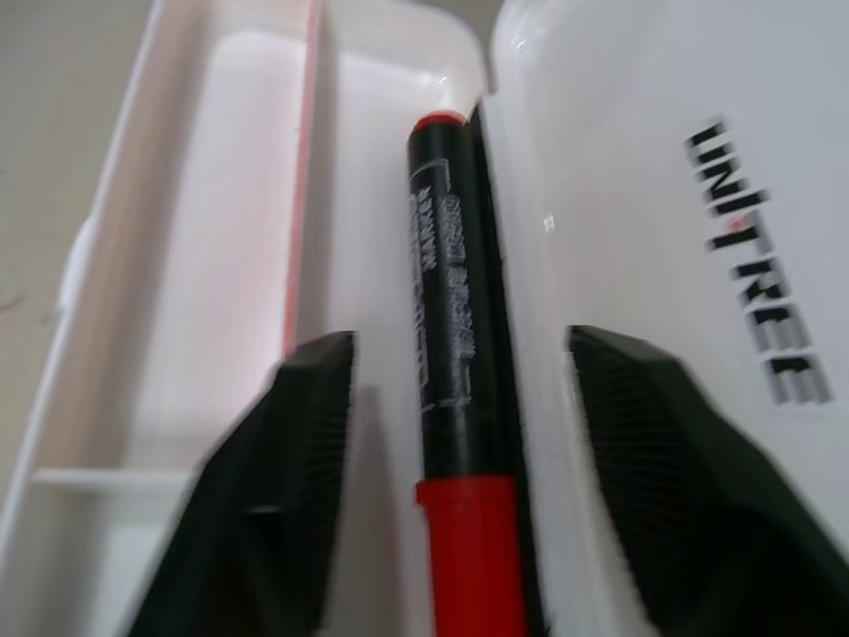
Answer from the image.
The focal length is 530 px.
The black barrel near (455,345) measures 1.7 cm across.
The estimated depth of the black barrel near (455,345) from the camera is 11.0 cm.
